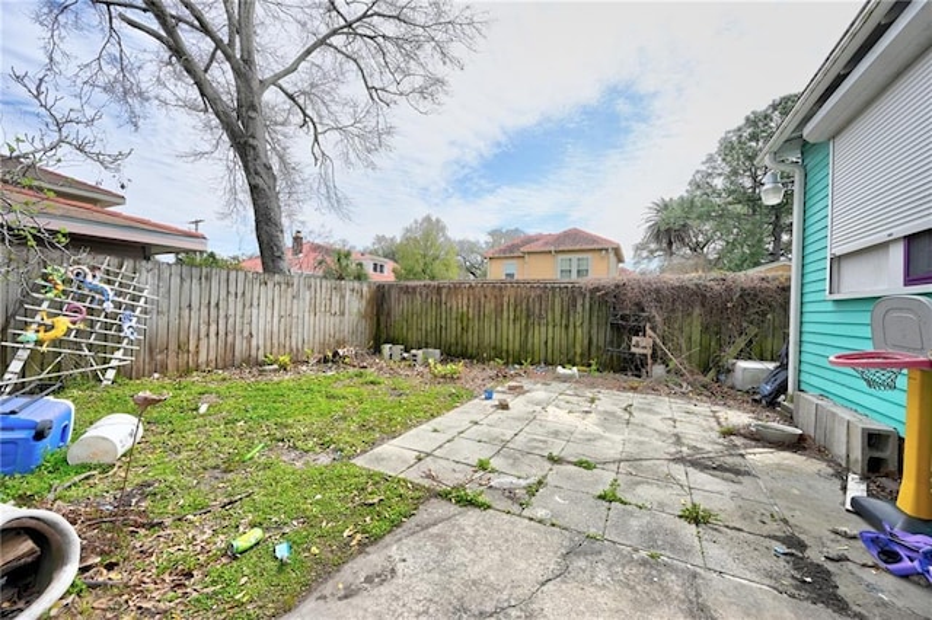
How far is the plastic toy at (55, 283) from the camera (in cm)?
381.6
